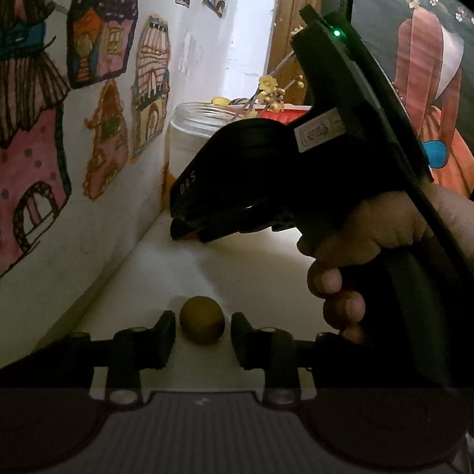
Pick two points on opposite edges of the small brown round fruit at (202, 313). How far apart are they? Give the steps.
Actual size: about 3.1 cm
Edge pixels: (202, 296), (202, 345)
Size in pixels = 345 - 296 = 49 px
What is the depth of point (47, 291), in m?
0.109
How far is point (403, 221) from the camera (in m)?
0.077
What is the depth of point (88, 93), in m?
0.094
